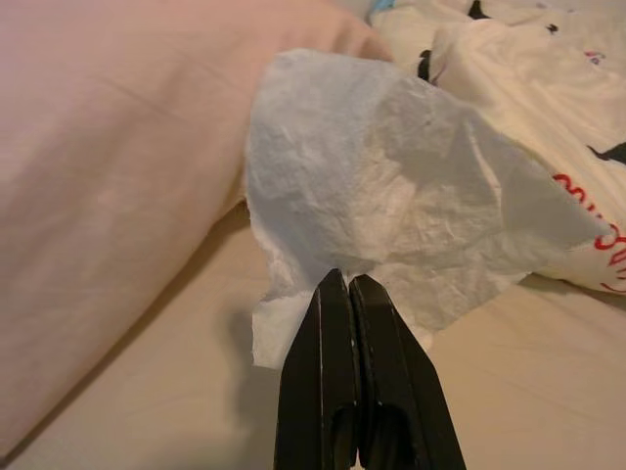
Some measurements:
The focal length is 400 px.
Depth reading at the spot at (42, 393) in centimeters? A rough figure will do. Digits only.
16
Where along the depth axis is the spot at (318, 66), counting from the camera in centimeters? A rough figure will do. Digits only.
12
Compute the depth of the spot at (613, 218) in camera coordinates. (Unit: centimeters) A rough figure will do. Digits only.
28
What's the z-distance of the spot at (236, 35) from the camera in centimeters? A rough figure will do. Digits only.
20
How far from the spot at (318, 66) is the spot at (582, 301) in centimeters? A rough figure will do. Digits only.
30
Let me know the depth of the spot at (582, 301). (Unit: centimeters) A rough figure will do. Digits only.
31
